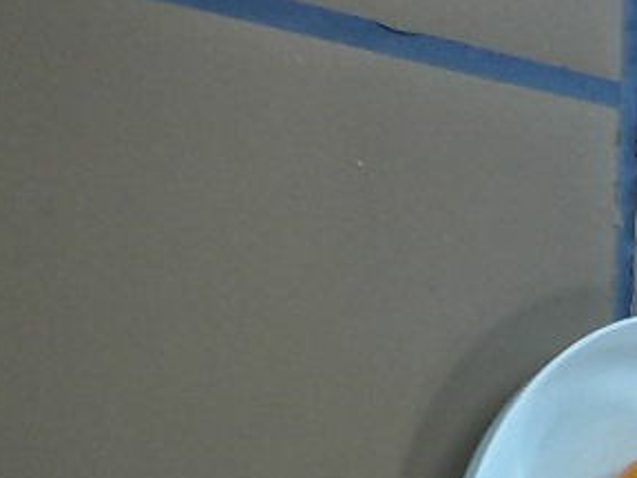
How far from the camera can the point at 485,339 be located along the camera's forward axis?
0.340m

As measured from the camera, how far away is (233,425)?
0.302 meters

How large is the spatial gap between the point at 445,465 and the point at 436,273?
0.207 feet

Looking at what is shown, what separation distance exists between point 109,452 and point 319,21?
143 mm

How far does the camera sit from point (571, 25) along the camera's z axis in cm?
36.6

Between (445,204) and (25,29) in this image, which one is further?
(445,204)

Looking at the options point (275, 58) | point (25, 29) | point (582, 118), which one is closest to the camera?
point (25, 29)

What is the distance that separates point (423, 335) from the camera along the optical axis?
33.1 centimetres

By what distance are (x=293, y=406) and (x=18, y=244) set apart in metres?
0.089

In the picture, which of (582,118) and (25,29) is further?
(582,118)

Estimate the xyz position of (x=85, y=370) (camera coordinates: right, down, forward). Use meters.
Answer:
(-0.063, 0.036, 0.287)

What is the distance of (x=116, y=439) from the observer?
0.946 ft

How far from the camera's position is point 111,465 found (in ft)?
0.942

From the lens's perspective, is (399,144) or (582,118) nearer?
(399,144)

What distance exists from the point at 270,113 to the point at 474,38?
0.261 feet

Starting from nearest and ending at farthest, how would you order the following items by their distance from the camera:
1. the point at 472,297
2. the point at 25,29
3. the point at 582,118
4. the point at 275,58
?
1. the point at 25,29
2. the point at 275,58
3. the point at 472,297
4. the point at 582,118

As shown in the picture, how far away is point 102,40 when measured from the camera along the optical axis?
0.978 feet

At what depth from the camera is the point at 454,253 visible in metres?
0.338

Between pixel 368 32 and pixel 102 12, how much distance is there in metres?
0.082

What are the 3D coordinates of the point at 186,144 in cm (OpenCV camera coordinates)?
(-3.7, -2.6, 30.5)

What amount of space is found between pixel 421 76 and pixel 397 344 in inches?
3.44

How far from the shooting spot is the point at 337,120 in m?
0.325

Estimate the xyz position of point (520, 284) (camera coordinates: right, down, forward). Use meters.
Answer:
(0.069, 0.015, 0.348)
